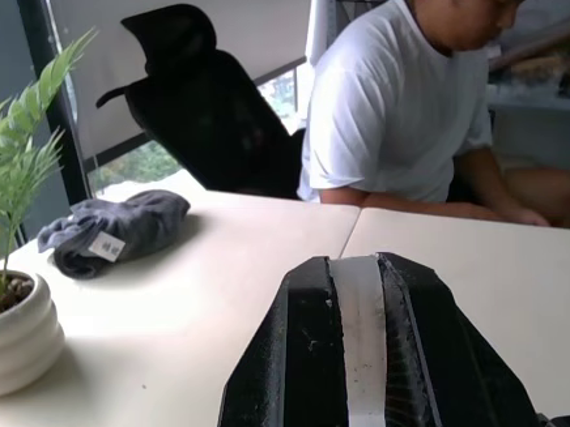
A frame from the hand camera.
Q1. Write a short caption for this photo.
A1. Gripper over a white table, person nearby

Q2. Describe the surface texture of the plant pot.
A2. The pot has smooth, rounded horizontal ridges.

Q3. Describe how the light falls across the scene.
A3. Daylight from the window side brightens the left part of the tabletop, while the person's face and the chair are in shadow.

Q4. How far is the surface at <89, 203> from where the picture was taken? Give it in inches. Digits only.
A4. 24.3

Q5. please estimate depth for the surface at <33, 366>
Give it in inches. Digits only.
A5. 16.3

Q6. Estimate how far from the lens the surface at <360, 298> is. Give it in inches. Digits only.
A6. 3.5

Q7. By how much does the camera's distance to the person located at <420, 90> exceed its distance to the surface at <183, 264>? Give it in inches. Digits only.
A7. 14.5

